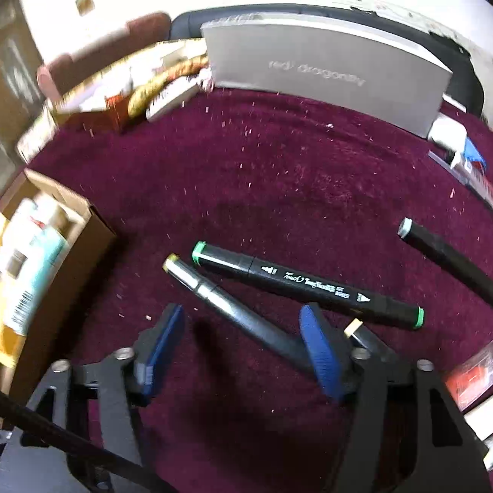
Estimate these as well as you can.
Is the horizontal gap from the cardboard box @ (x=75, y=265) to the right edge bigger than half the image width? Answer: yes
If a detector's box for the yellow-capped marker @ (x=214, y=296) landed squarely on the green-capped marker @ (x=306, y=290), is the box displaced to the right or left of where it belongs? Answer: right
